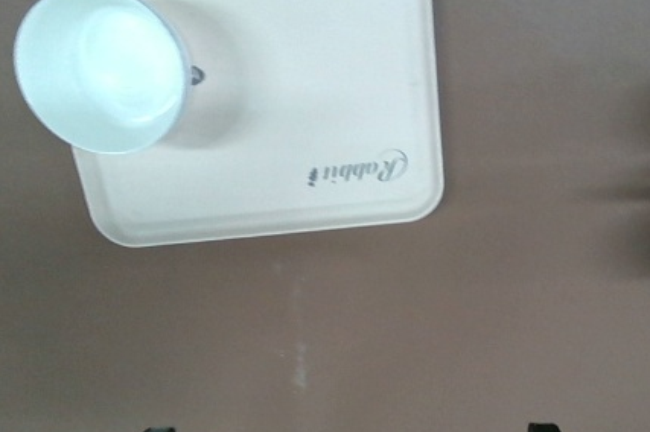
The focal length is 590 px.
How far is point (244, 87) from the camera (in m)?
0.49
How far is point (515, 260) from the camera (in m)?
0.55
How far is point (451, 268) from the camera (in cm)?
54.8
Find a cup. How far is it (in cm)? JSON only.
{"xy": [101, 70], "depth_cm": 46.5}
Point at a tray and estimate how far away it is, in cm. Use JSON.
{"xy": [314, 70], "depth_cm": 48.4}
